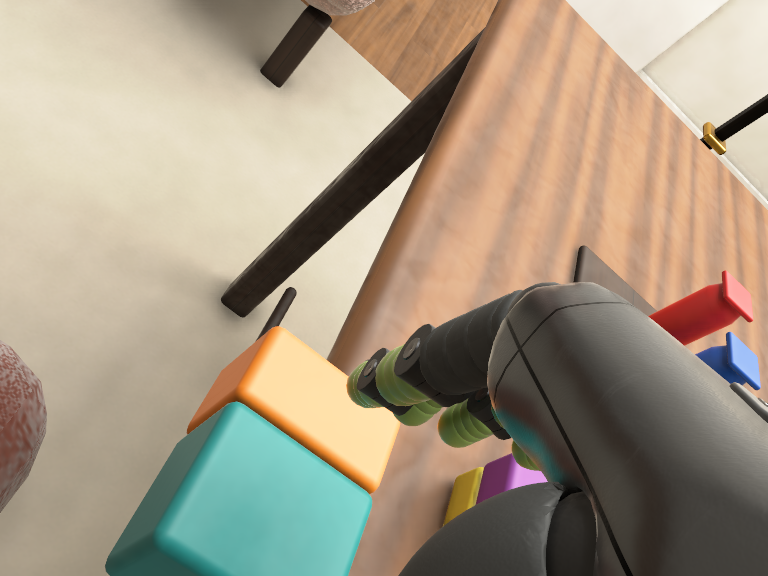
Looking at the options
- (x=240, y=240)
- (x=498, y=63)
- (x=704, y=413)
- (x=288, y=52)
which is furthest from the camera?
(x=288, y=52)

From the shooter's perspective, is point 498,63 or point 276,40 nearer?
point 498,63

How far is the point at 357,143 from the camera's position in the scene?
5.717ft

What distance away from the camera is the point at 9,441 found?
28.05 inches

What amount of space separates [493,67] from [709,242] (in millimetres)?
311

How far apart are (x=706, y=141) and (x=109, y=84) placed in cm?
154.4

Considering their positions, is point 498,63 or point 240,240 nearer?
point 498,63

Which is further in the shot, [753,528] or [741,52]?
[741,52]

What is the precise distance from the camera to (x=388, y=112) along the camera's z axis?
1.89 m

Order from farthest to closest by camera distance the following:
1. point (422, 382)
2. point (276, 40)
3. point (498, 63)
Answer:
point (276, 40) → point (498, 63) → point (422, 382)

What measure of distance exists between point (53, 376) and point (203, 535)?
91.7 centimetres

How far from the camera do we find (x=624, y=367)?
0.350 feet

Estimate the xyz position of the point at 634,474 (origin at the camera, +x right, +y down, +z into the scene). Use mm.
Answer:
(31, 23, 89)

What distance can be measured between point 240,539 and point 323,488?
39 mm

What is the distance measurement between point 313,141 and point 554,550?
1606mm

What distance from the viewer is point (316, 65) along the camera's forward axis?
1788 mm

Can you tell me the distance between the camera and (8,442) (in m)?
0.71

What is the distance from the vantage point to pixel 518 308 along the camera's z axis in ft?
0.45

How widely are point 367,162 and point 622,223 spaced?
0.43 metres

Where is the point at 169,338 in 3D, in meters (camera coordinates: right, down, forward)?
(-0.354, 0.083, 1.186)

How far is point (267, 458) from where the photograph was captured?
0.26 metres

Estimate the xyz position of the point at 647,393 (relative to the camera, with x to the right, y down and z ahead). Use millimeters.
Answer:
(37, 15, 100)

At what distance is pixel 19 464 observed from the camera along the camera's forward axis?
2.390 ft
